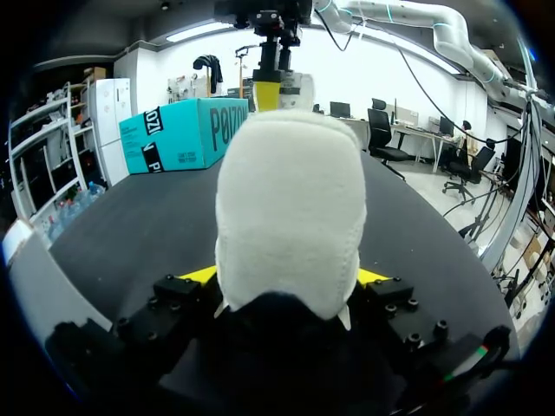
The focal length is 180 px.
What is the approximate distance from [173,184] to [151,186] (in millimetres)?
57

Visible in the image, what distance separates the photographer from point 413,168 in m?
2.691

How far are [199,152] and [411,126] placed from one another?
11.958 ft

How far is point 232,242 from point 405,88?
4040 mm

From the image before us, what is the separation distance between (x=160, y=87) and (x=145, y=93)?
39.6 cm

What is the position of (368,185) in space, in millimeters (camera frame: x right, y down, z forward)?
(153, -31, 294)

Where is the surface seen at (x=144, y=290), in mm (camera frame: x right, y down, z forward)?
(-122, 78, 114)

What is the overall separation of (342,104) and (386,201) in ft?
9.737

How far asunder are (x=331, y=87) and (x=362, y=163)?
2961 mm

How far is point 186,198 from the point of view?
26.0cm

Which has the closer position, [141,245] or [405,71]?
[141,245]

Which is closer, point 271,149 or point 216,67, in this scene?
point 271,149

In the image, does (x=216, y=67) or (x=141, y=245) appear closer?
(x=141, y=245)

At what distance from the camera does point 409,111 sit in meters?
2.559

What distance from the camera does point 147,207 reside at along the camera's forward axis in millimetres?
236

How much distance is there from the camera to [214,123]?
1.265 ft

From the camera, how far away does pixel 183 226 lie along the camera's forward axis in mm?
198

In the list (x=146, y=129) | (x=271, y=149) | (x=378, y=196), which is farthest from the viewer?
(x=146, y=129)

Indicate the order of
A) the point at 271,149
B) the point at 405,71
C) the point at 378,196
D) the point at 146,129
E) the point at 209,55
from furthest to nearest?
the point at 405,71 > the point at 209,55 > the point at 146,129 > the point at 378,196 > the point at 271,149

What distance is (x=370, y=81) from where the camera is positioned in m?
2.450

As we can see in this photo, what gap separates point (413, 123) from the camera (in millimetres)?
2651

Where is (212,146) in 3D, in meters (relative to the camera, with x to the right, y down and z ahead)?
(-0.161, -0.133, 0.393)

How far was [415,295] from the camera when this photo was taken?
0.362ft
